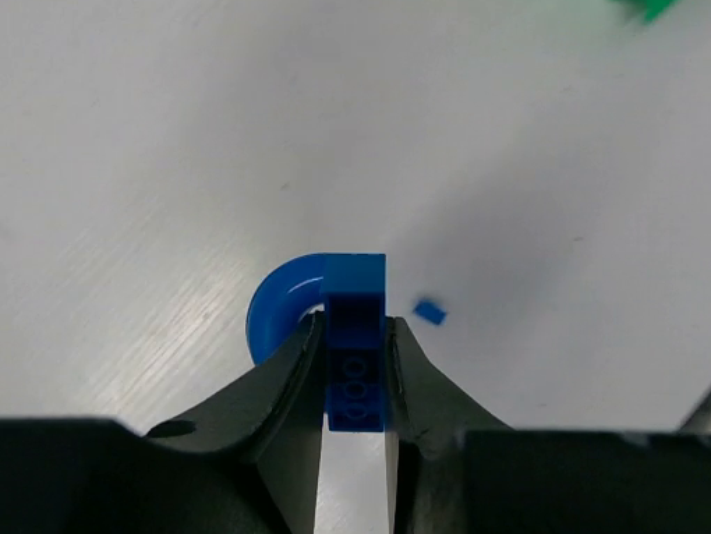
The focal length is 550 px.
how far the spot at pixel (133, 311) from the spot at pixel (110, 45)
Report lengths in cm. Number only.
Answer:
15.7
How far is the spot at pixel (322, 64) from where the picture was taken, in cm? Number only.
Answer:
32.8
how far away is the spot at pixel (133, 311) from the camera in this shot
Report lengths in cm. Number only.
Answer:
31.8
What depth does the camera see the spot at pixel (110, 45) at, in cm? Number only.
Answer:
32.2
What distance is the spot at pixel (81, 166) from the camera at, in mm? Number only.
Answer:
319
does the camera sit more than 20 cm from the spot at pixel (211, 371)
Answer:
Yep.
